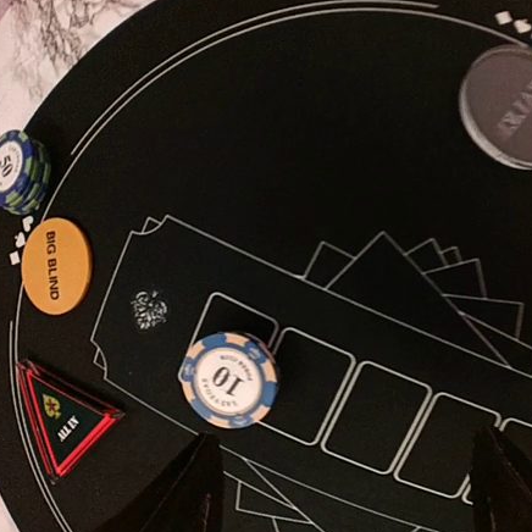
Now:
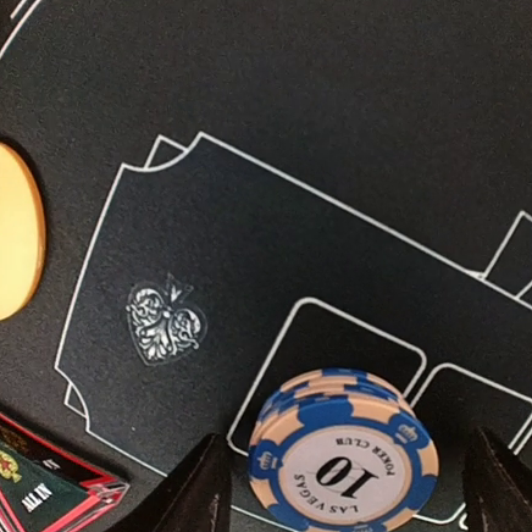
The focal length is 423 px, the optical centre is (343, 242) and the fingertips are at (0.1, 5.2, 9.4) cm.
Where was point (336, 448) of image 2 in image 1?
[221, 361]
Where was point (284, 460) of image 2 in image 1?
[196, 369]
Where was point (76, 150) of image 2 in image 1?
[107, 224]
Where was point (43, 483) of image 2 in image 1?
[74, 416]
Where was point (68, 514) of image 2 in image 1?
[88, 435]
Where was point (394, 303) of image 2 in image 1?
[258, 294]
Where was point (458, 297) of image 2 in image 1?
[291, 289]
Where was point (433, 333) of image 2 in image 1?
[280, 310]
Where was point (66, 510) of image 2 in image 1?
[87, 433]
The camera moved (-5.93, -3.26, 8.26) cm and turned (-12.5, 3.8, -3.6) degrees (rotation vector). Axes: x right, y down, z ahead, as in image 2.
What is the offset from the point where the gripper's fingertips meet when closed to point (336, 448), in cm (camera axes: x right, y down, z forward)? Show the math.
Match in image 1: (221, 361)
Lens distortion: large, but it has little effect on this depth
With the camera's turn undone = (221, 361) rotated by (12.5, -3.8, 3.6) degrees = (190, 259)
Parallax in y = 259 - 448 = -189 px
Pixels from centre = 259 - 242 = 17 px
Depth = (focal length * move down - pixels from centre * move ahead) / parallax = (423 * (-3.26) - 17 * 8.26) / (-189) = (-1378.98 - 140.42) / (-189) = -1519.4 / (-189) = 8.0 cm
Right of the camera ~ -0.1 cm
Down from the camera ~ 4.2 cm
Offset = (right, down, depth) - fingertips = (-0.1, 4.2, 8.0) - (0.1, 5.2, 9.4) = (-0.2, -1.0, -1.4) cm
Between the fingers? maybe
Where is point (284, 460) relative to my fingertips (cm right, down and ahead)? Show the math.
Match in image 1: (196, 369)
Lens distortion: large, but it has little effect on this depth
With the camera's turn undone = (196, 369) rotated by (12.5, -3.8, 3.6) degrees = (165, 265)
Parallax in y = 265 - 460 = -195 px
Pixels from centre = 265 - 242 = 23 px
Depth = (focal length * move down - pixels from centre * move ahead) / parallax = (423 * (-3.26) - 23 * 8.26) / (-195) = (-1378.98 - 189.98) / (-195) = -1568.96 / (-195) = 8.0 cm
Right of the camera ~ -1.2 cm
Down from the camera ~ 4.6 cm
Offset = (right, down, depth) - fingertips = (-1.2, 4.6, 8.0) - (0.1, 5.2, 9.4) = (-1.3, -0.6, -1.4) cm
Between the fingers? maybe
